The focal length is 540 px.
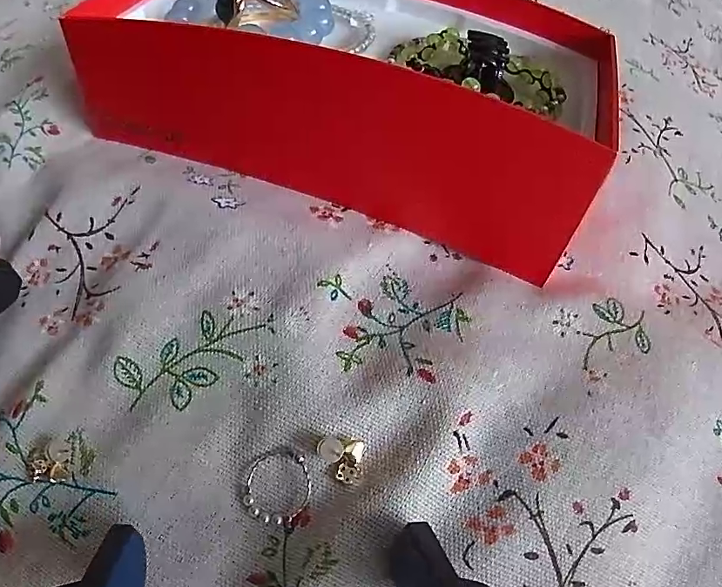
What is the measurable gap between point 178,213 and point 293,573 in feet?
0.377

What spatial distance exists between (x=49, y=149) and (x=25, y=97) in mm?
35

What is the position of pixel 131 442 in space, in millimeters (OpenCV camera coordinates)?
(-57, 37, 122)

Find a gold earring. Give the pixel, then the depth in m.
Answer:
(344, 461), 0.124 m

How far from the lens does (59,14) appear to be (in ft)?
0.842

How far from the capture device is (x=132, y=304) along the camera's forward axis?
0.144 meters

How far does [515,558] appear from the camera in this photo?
0.111 m

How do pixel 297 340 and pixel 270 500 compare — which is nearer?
pixel 270 500

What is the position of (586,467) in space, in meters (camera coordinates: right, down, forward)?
(0.060, 0.042, 0.126)

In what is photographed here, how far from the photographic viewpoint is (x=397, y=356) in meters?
0.142

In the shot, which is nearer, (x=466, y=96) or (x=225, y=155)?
(x=466, y=96)

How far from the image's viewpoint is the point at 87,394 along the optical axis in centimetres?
12.8

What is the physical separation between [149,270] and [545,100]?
13.8cm

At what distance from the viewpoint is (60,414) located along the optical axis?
12.3 cm

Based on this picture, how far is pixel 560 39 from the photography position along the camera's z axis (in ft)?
0.606

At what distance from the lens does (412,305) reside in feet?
0.509

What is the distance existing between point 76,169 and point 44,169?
0.015 metres

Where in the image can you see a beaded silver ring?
[278,486]

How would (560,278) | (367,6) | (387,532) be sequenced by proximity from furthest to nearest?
(367,6) → (560,278) → (387,532)
